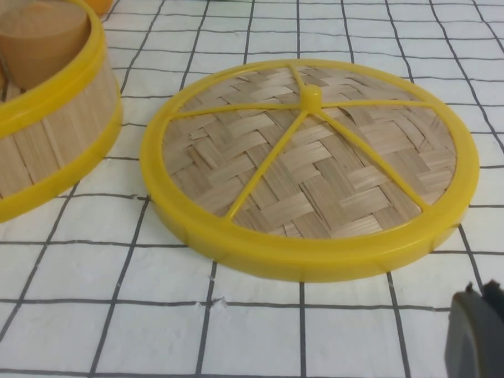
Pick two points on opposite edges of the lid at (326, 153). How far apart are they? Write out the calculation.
Physical size ≈ 19.1 cm
Edge pixels: (163, 138), (456, 165)
Apparent size = √((456 − 163)² + (165 − 138)²) = 294 px
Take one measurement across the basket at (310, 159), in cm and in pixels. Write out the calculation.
Physical size ≈ 21.1 cm
Edge pixels: (142, 170), (478, 170)
Apparent size = 478 − 142 = 336 px
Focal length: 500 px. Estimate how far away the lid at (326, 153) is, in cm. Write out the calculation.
Distance from the camera = focal length × physical size / apparent size = 500 × 19.1 / 294 = 32.5 cm
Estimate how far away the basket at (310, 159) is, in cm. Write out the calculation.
Distance from the camera = focal length × physical size / apparent size = 500 × 21.1 / 336 = 31.4 cm
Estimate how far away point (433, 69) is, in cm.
44.5
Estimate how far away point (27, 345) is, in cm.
25.1
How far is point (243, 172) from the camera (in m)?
0.31
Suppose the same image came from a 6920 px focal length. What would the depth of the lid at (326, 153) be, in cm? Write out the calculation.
Distance from the camera = focal length × physical size / apparent size = 6920 × 19.1 / 294 = 449.6 cm
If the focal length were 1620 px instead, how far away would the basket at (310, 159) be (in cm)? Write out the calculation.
Distance from the camera = focal length × physical size / apparent size = 1620 × 21.1 / 336 = 101.7 cm
